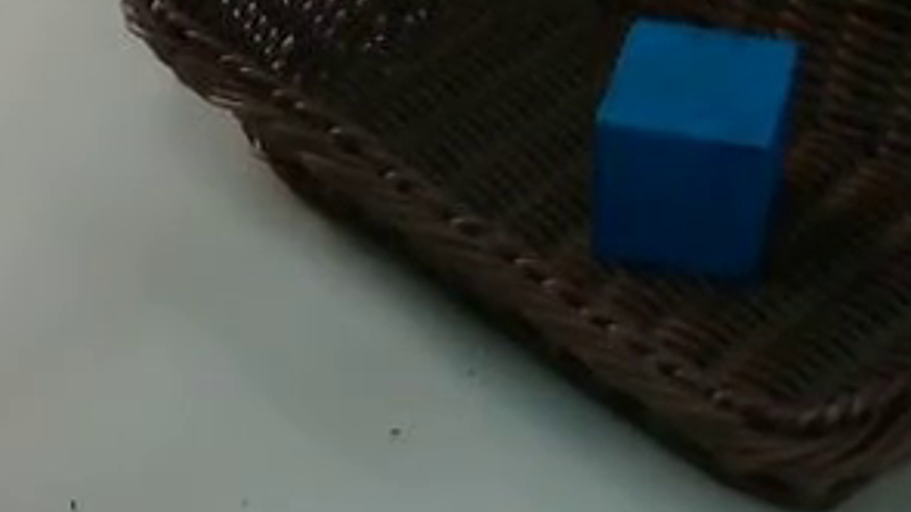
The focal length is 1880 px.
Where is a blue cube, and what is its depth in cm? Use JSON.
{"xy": [696, 109], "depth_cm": 52.1}
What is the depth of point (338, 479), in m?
0.519
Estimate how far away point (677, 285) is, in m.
0.547
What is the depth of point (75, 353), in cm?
55.7
